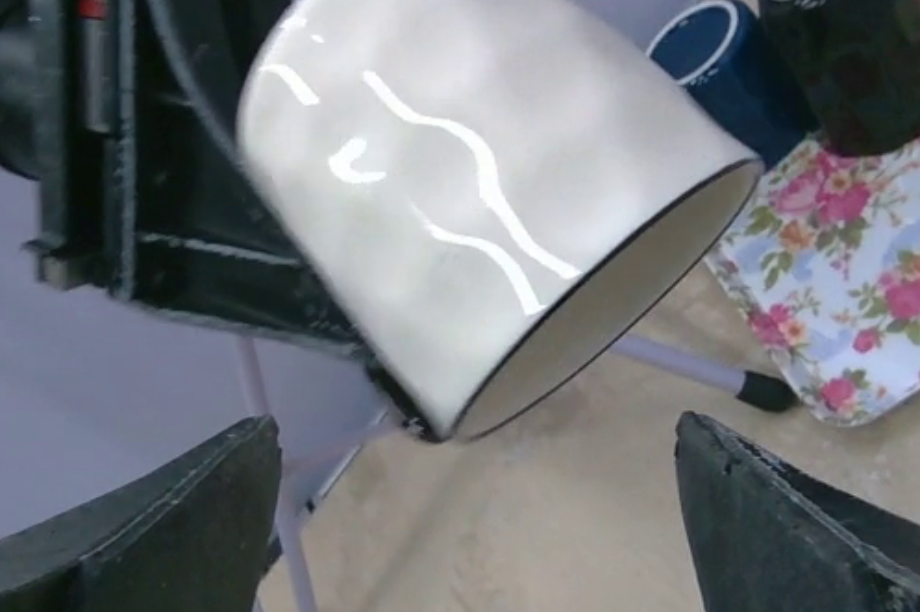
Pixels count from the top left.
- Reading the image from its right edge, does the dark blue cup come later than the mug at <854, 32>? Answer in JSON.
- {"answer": "yes"}
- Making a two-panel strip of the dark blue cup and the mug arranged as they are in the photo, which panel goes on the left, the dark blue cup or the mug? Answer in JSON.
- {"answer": "the dark blue cup"}
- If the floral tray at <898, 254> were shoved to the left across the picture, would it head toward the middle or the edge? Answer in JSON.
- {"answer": "the middle"}
